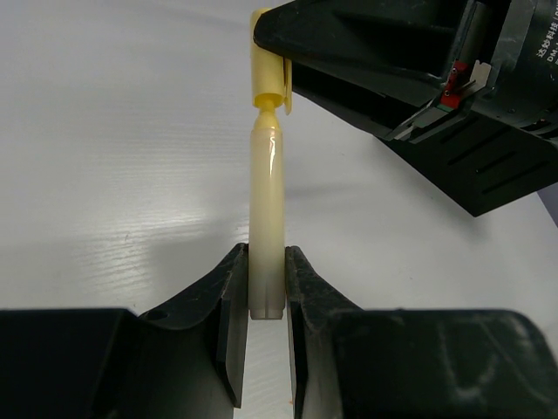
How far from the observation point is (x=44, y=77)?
25.8cm

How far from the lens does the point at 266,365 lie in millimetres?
242

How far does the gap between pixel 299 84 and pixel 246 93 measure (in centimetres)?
19.7

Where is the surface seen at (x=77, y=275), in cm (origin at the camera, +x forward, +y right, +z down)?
(21.4, -12.9, 3.8)

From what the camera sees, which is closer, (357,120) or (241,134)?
(357,120)

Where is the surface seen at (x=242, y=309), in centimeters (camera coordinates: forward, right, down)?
(7.9, -0.9, 2.2)

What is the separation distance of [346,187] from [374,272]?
3.74 inches

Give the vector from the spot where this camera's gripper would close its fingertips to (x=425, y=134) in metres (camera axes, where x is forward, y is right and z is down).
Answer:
(0.030, 0.082, -0.058)

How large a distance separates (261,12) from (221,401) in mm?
154

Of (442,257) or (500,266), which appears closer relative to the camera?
(442,257)

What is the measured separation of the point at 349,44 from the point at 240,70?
0.250 meters

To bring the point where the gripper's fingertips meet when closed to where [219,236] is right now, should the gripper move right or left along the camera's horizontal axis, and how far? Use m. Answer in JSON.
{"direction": "left", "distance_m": 0.044}

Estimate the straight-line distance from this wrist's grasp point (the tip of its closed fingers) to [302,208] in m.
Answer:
0.181

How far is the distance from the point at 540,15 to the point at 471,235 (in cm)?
35.2

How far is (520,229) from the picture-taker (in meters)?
0.518

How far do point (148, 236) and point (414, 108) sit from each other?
19.2cm

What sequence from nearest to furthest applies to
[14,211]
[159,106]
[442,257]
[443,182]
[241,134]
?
[14,211], [159,106], [241,134], [442,257], [443,182]

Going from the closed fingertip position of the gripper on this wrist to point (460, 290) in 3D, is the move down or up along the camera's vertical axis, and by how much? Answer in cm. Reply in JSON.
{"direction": "down", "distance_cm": 7.0}

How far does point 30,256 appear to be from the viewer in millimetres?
206

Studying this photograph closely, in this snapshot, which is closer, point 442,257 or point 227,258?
point 227,258

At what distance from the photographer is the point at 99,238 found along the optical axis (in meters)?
0.229

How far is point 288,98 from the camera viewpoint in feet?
0.500

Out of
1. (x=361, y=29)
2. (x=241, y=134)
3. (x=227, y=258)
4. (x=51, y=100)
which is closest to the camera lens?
(x=227, y=258)

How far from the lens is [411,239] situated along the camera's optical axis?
0.384 metres

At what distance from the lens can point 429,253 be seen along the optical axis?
1.274 ft

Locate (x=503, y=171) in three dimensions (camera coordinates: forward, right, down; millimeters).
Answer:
(394, 259, -50)

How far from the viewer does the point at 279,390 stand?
0.221 feet
